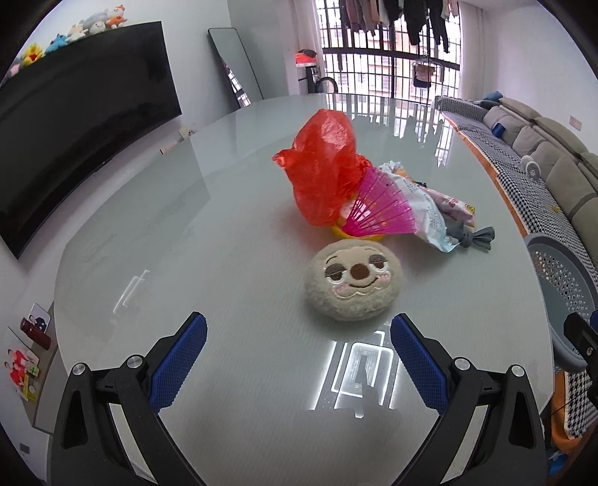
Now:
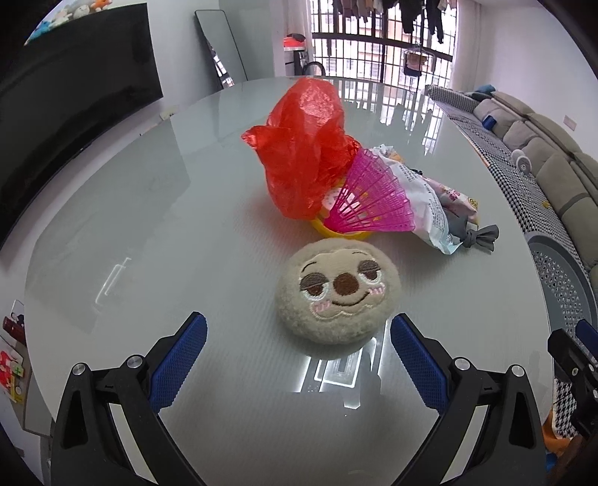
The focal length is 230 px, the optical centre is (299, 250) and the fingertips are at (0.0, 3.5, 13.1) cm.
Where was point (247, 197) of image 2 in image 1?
[273, 209]
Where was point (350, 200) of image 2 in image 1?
[362, 209]
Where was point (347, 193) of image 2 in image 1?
[359, 204]
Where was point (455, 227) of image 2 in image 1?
[453, 229]
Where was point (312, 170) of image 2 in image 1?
[332, 186]
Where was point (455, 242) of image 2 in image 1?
[454, 242]
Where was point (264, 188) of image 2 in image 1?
[291, 201]
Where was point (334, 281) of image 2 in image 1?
[351, 269]
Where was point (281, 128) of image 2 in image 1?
[306, 152]
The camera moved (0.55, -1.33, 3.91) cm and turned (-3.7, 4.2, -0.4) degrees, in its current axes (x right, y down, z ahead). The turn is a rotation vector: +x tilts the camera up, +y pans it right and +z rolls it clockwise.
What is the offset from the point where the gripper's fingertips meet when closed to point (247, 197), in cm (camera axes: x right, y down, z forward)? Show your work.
Same point in image 1: (273, 209)
Lens distortion: too large to triangulate
Depth by eye ≈ 24.0 cm
Right of the camera ≈ -5.7 cm
Down from the camera ≈ -5.8 cm
From the fingertips = (right, down, depth) − fingertips = (-5.7, -5.8, 24.0) − (0.0, 3.5, 13.1) = (-5.7, -9.3, 10.9) cm
Between the fingers? no
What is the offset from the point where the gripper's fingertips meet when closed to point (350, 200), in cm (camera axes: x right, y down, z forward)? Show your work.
Same point in image 1: (362, 209)
Lens distortion: small
Without the rotation = (362, 209) rotated by (3.7, -4.2, 0.4) degrees = (345, 195)
Parallax in x = 345 − 350 = -5 px, too small to triangulate
Depth by eye ≈ 15.6 cm
Right of the camera = (x − centre x) × depth ÷ focal length = (350 − 299) × 15.6 ÷ 230 = 3.5 cm
Down from the camera = (y − centre y) × depth ÷ focal length = (200 − 250) × 15.6 ÷ 230 = -3.4 cm
From the fingertips = (right, down, depth) − fingertips = (3.5, -3.4, 15.6) − (0.0, 3.5, 13.1) = (3.5, -6.9, 2.5) cm
Between the fingers? no
